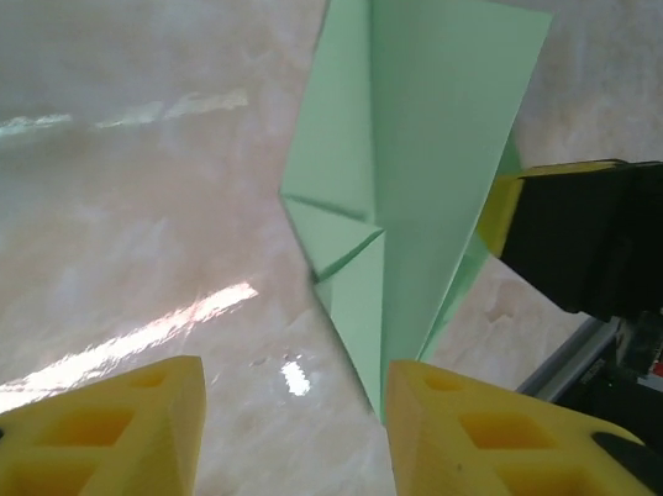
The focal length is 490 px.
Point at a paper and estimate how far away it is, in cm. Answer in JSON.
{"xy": [421, 70], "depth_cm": 19.7}
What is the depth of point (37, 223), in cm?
13.4
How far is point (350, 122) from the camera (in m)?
0.203
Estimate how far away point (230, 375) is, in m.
0.182
